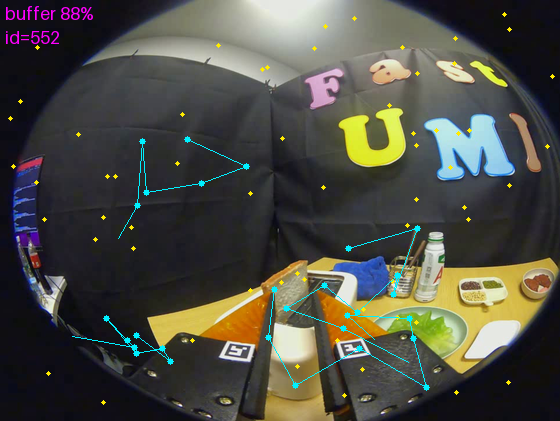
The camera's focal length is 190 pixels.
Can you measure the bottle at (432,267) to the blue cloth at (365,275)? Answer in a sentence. distance from the bottle at (432,267) to the blue cloth at (365,275) is roughly 178 mm
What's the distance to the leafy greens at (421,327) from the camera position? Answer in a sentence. Along the camera's viewing axis, the leafy greens at (421,327) are 204 mm out.
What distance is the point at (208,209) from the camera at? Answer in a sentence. The camera's distance to the point at (208,209) comes out to 882 mm.
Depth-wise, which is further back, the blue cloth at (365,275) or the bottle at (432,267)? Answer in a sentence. Of the pair the blue cloth at (365,275) and the bottle at (432,267), the one farther out is the blue cloth.
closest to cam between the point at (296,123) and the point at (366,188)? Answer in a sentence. Of the two, the point at (296,123) and the point at (366,188), the one nearest the camera is the point at (366,188).
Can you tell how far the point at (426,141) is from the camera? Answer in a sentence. Relative to the camera, the point at (426,141) sits at a depth of 561 mm.
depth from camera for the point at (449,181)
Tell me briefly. The point at (449,181) is at a depth of 503 mm.
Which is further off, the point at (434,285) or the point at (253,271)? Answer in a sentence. Of the point at (434,285) and the point at (253,271), the more remote from the camera is the point at (253,271).
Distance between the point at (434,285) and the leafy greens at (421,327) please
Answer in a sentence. The Euclidean distance from the point at (434,285) to the leafy greens at (421,327) measures 160 mm.
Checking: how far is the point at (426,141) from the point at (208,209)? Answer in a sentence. From the point at (426,141) to the point at (208,209) it is 1044 mm.
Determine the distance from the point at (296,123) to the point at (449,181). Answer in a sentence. The real-world distance between the point at (296,123) and the point at (449,181) is approximately 910 mm.
